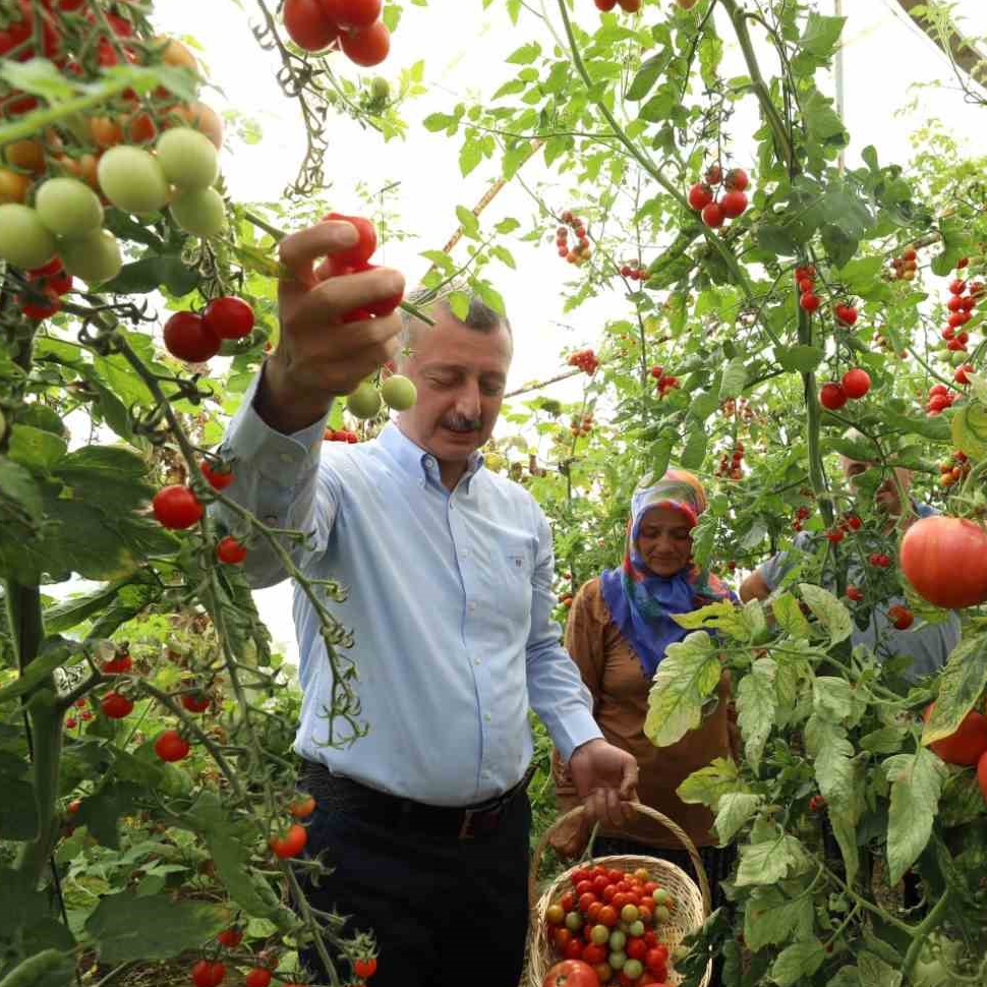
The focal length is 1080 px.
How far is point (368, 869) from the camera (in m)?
1.45
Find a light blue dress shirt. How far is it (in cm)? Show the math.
Position in the image: (416, 607)
Endpoints: (256, 380), (520, 776)
Apparent size = √((520 - 256)² + (776 - 380)²) = 476 px
Actual size ≈ 67.6 cm
Distance = focal length · actual size / apparent size = 1080 · 67.6 / 476 = 153.4 cm
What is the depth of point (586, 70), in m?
1.19
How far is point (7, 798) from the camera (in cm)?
74.1
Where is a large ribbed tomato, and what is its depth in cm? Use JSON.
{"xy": [956, 561], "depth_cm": 85.5}
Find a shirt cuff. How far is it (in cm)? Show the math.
Position in the image: (267, 437)
Endpoints: (232, 421), (320, 446)
Apparent size = √((320 - 232)² + (446 - 421)²) = 91 px
Actual size ≈ 7.8 cm
Distance = focal length · actual size / apparent size = 1080 · 7.8 / 91 = 92.6 cm
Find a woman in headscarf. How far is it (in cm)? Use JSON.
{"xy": [620, 699], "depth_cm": 225.2}
